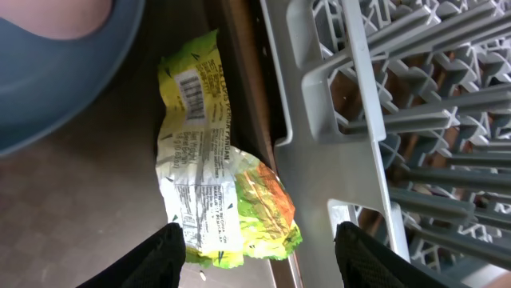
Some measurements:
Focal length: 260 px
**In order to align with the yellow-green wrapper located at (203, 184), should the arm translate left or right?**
left

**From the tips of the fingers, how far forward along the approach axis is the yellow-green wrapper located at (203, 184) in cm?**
4.8 cm

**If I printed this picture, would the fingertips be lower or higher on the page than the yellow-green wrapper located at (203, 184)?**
lower

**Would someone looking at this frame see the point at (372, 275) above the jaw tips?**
no

